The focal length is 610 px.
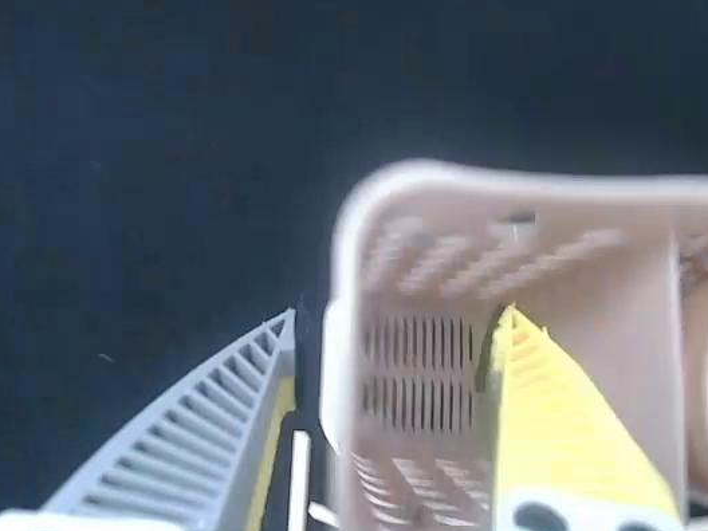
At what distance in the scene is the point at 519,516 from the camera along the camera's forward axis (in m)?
0.077

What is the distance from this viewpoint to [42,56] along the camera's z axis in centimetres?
27.9

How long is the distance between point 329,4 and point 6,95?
0.154 metres

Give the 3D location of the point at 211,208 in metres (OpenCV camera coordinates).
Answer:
(-0.064, -0.026, 0.273)

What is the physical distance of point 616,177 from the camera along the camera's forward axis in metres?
0.286

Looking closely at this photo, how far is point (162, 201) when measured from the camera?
0.272m

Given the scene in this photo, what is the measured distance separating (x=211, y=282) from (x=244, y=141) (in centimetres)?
6.6

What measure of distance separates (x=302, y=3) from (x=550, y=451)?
0.257 metres

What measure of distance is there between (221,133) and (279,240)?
57mm

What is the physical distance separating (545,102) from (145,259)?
19.9cm

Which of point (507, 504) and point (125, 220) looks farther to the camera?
point (125, 220)

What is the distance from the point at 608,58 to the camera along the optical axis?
0.295m

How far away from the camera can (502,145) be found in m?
0.285

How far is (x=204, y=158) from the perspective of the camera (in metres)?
0.276

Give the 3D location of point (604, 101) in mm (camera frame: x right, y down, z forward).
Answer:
(122, -80, 293)

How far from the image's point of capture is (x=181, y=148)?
0.276 metres

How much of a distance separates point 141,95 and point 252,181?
65 millimetres

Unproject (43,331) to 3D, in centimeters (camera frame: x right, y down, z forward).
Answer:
(-13.1, 2.8, 26.2)

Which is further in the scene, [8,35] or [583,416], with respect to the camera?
[8,35]

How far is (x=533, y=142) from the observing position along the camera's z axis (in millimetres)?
287
